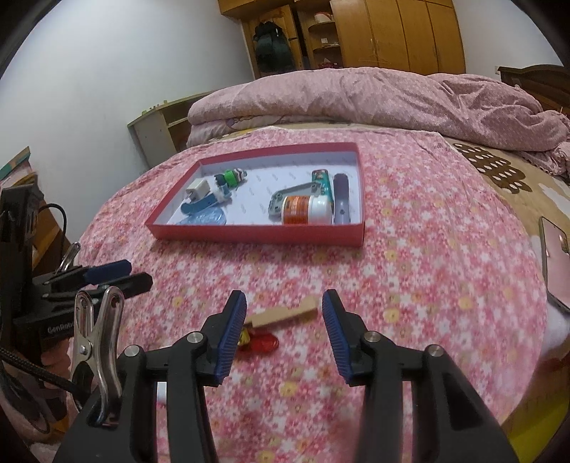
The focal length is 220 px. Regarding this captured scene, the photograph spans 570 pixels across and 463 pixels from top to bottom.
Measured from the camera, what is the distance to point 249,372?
0.149m

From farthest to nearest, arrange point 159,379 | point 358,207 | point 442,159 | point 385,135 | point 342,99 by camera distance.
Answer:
point 342,99 → point 385,135 → point 442,159 → point 358,207 → point 159,379

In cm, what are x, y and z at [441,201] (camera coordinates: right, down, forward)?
(18.0, -4.4, 20.4)

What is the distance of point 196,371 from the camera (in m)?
0.062

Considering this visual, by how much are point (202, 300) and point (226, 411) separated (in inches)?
4.38

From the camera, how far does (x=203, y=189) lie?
31.5cm

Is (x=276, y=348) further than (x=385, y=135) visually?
No

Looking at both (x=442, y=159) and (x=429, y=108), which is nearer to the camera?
(x=442, y=159)

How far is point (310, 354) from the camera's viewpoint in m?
0.151

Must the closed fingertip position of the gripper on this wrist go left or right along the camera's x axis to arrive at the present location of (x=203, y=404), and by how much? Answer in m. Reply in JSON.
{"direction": "left", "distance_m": 0.026}

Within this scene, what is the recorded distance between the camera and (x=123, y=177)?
4.179 ft

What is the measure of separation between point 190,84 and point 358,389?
2.520m

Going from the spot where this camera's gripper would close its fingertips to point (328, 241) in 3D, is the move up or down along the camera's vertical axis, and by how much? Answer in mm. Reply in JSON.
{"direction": "up", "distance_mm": 35}

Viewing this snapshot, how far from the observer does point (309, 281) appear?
0.640 ft

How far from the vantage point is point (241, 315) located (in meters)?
0.106

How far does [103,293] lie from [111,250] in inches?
9.22

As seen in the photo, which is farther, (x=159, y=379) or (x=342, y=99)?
(x=342, y=99)

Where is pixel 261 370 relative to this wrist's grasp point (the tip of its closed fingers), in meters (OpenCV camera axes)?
(-0.020, 0.066, 0.020)

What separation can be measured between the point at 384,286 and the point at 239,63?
3478mm

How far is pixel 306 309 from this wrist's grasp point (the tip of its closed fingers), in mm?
44

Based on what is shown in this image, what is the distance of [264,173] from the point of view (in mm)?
335

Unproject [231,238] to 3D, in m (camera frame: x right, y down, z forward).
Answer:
(-0.059, -0.001, 0.238)

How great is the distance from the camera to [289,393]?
133mm

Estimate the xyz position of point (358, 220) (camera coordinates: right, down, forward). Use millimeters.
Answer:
(78, -20, 227)

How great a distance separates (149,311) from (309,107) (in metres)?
0.738

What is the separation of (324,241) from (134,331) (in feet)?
0.768

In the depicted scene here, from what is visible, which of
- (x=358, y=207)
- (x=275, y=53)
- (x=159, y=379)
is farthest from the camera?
(x=275, y=53)
